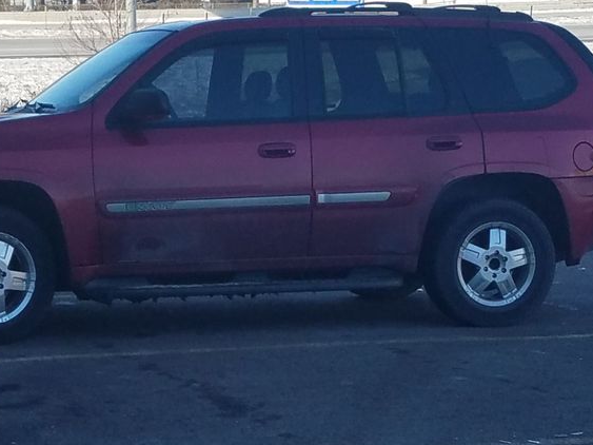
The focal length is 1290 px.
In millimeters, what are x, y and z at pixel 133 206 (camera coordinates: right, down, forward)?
(-949, -95, 7507)

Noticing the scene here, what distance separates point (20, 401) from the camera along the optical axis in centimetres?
642

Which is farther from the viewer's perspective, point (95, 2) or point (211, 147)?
point (95, 2)

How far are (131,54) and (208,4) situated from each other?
4378cm

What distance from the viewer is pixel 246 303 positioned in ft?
30.9

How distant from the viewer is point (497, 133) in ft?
26.7

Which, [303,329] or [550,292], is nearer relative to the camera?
[303,329]

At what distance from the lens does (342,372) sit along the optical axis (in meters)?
7.09

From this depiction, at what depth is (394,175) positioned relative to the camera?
7.92 meters

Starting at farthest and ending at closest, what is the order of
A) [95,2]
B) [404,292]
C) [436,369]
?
1. [95,2]
2. [404,292]
3. [436,369]

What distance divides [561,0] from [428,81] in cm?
5850

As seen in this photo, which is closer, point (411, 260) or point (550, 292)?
point (411, 260)

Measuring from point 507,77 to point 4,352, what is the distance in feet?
11.8

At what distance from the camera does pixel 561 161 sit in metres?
8.22

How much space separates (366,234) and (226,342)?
3.54 ft

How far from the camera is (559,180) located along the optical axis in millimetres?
8232

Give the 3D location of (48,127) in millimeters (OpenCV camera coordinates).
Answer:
(-1424, -548, 7430)

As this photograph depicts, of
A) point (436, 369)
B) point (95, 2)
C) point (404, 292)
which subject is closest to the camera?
point (436, 369)

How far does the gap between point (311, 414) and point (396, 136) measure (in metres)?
2.31

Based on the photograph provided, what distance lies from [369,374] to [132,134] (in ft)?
6.46

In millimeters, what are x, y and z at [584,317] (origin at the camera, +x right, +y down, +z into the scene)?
(1955, 648, 8788)

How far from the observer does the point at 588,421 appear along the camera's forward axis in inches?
244

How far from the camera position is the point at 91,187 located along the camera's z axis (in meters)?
7.44
